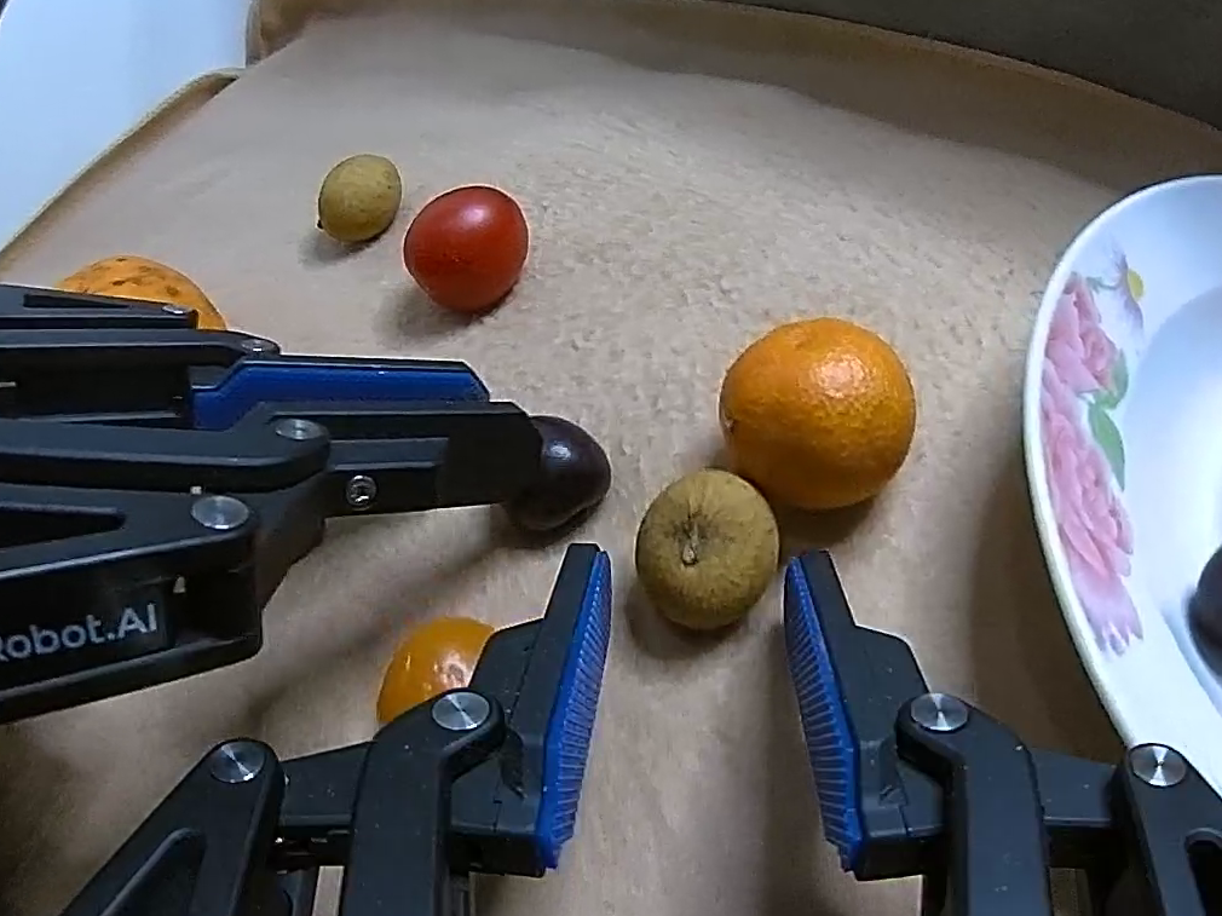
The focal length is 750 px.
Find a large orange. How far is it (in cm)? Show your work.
Position in the image: (814, 407)
Edge pixels: (720, 413), (915, 413)
Apparent span = 915 - 720 = 195 px
Real span ≈ 3.5 cm
Distance from the camera = focal length · real span / apparent span = 750 · 3.5 / 195 = 13.5 cm
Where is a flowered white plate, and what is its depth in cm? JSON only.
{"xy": [1170, 324], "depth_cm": 13.9}
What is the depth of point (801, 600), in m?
0.105
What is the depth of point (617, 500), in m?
0.149
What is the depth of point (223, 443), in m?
0.084
